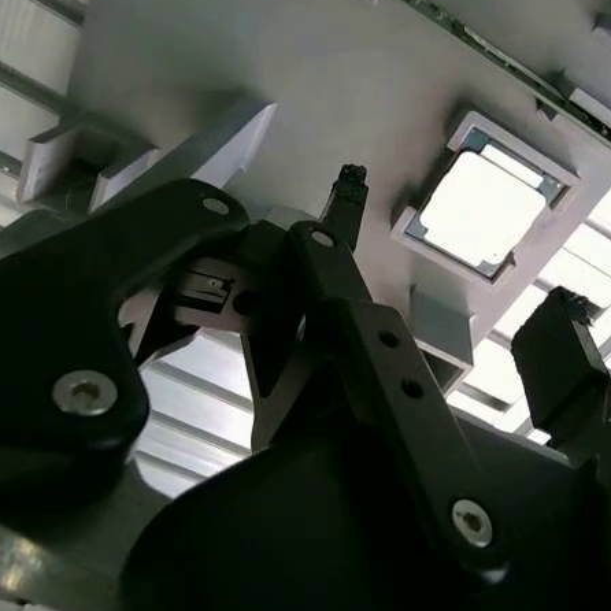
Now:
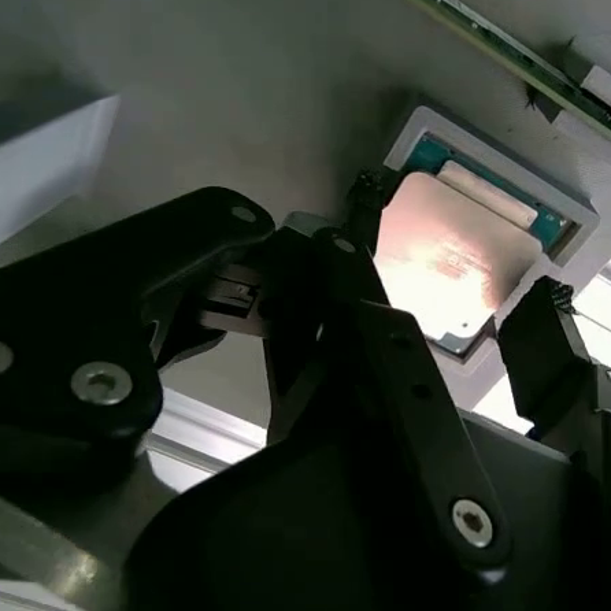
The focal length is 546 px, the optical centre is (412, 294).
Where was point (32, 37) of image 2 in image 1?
[229, 68]
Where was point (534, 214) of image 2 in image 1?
[541, 179]
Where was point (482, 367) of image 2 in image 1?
[504, 288]
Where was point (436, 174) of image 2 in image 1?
[479, 153]
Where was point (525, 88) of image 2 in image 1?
[535, 100]
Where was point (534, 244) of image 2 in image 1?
[541, 199]
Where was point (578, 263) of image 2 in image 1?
[569, 214]
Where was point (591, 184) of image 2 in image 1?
[577, 160]
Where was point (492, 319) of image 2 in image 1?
[512, 253]
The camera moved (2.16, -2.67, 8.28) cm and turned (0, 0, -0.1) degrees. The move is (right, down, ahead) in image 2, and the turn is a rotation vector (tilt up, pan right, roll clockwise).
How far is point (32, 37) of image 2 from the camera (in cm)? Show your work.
In image 1: (229, 68)
Lens distortion: too large to triangulate
Estimated depth: about 13.4 cm
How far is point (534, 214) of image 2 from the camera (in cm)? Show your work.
In image 1: (541, 179)
Lens distortion: small
Without the rotation = (541, 179) rotated by (0, 0, 0.1) degrees = (541, 179)
Disparity in y = 179 - 214 = -35 px
Pixels from centre = 179 - 294 = -115 px
Depth = (focal length * move down - pixels from centre * move ahead) / disparity = (546 * (-2.67) - (-115) * 8.28) / (-35) = (-1457.82 - (-952.2)) / (-35) = -505.62 / (-35) = 14.4 cm
